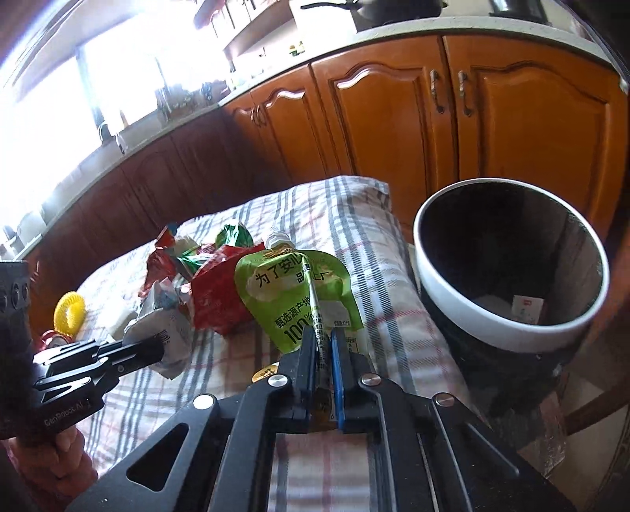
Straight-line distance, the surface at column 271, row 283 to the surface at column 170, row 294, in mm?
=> approx. 85 millimeters
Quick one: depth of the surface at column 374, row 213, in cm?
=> approx. 27.4 centimeters
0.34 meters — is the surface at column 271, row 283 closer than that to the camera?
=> yep
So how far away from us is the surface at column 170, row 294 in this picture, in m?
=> approx. 0.156 meters
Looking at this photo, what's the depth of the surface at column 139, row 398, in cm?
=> approx. 16.1 centimeters
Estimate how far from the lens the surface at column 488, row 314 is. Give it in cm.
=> approx. 11.8 centimeters
